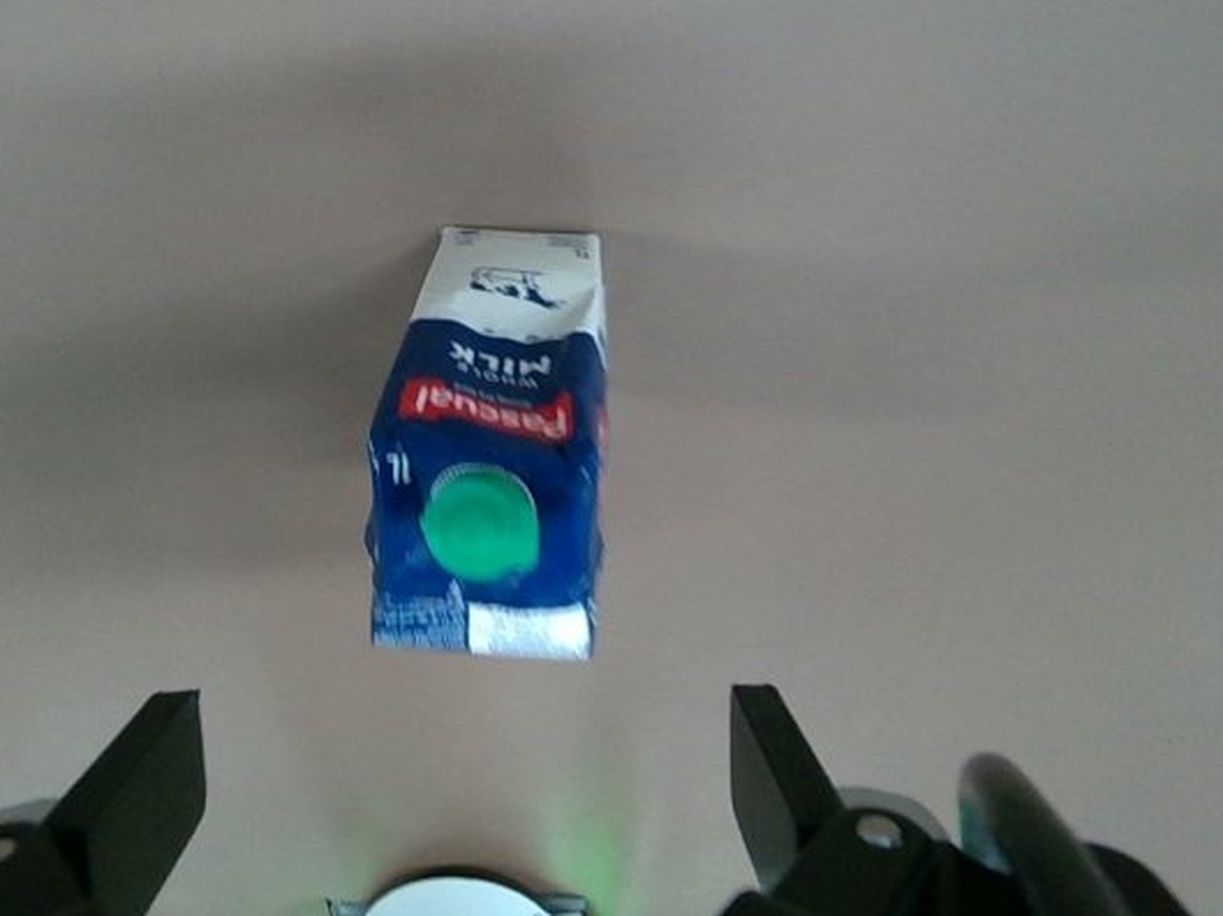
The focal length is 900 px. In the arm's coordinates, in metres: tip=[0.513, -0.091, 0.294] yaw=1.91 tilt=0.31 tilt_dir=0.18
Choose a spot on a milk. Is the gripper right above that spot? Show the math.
Milk: at (486, 489)
Where the gripper would land: (513, 342)
Offset right in the image ≈ -0.004 m
Offset up in the image ≈ -0.014 m
Image right, in the arm's axes = (cos(yaw), sin(yaw)) = (cos(1.91), sin(1.91)) = (-0.333, 0.943)
Image up, in the arm's axes = (-sin(yaw), cos(yaw)) = (-0.943, -0.333)
Move = offset right × image right + offset up × image up = -0.004 × (-0.333, 0.943) + (-0.014) × (-0.943, -0.333) = (0.015, 0.001) m
Goal = tip + move = (0.513, -0.091) + (0.015, 0.001) = (0.528, -0.090) m
Distance to move = √(0.015² + 0.001²) = 0.015 m
Lined up (within 0.02 m)? 0.015 < 0.02, so yes
